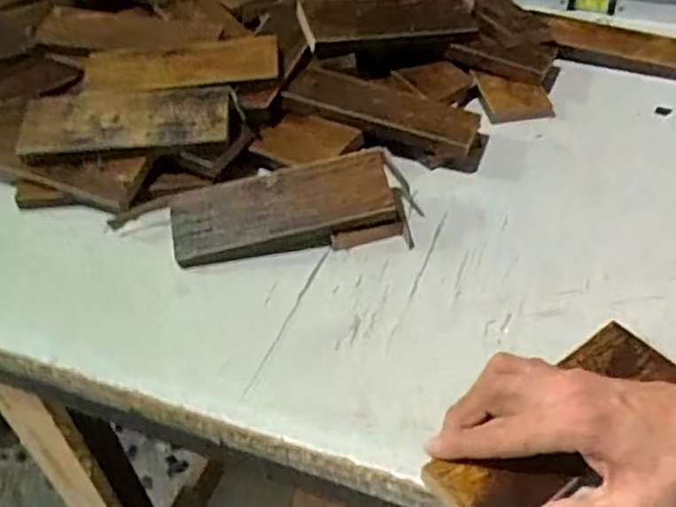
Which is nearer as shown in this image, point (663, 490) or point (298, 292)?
point (663, 490)

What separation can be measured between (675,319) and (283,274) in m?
0.284

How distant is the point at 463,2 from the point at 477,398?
477 mm

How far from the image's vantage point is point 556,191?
59.2 centimetres

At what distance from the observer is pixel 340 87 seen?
64.1cm

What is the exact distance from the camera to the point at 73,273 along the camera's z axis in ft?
1.809

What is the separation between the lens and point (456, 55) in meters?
0.689

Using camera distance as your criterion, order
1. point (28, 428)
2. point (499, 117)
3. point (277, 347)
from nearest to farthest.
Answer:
point (277, 347) → point (499, 117) → point (28, 428)

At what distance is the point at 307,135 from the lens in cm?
60.2

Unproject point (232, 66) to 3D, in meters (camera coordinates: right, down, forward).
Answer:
(-0.098, -0.173, 0.631)

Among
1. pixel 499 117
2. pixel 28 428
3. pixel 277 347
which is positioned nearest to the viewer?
pixel 277 347

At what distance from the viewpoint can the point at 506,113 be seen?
26.18 inches

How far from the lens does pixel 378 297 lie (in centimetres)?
50.8

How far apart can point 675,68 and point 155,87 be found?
53.8cm

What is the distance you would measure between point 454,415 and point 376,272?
151 millimetres

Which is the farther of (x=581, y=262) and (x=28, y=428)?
(x=28, y=428)

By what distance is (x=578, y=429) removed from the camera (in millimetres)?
344

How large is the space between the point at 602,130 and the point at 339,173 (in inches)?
11.01

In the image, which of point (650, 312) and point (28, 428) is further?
point (28, 428)

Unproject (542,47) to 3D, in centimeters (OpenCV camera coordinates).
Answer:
(21.2, -21.3, 70.6)

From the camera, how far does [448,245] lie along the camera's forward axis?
546mm

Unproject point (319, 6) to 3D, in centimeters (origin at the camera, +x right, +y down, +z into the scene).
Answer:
(-1.8, -24.0, 66.4)

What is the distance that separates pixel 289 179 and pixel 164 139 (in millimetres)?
115
